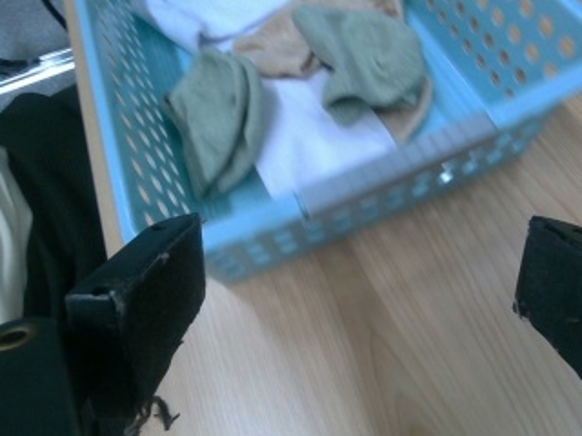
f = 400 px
<question>Tell me how far into the scene the surface at [335, 193] sits, measured from the camera. [inches]</question>
<answer>5.7</answer>
<question>Tell me how far into the scene the surface at [319, 35] sits, measured from the camera. [inches]</question>
<answer>8.9</answer>
<question>Tell me how far into the scene the surface at [24, 140] sits, measured from the camera. [inches]</question>
<answer>12.7</answer>
<question>Tell me how far into the scene the surface at [370, 128] sits, measured from the camera. [inches]</question>
<answer>8.9</answer>
<question>Tell me how far into the scene the surface at [266, 120] sits, measured from the camera. [inches]</question>
<answer>9.2</answer>
<question>Tell me how far into the scene the surface at [388, 28] sits, measured from the camera. [inches]</question>
<answer>9.1</answer>
<question>From this vantage point, how far off is the surface at [151, 66] (inches)?</question>
<answer>11.6</answer>
<question>How far apart are the surface at [335, 193] and the surface at [266, 120] in real space, point to point (inches)?</question>
<answer>4.2</answer>
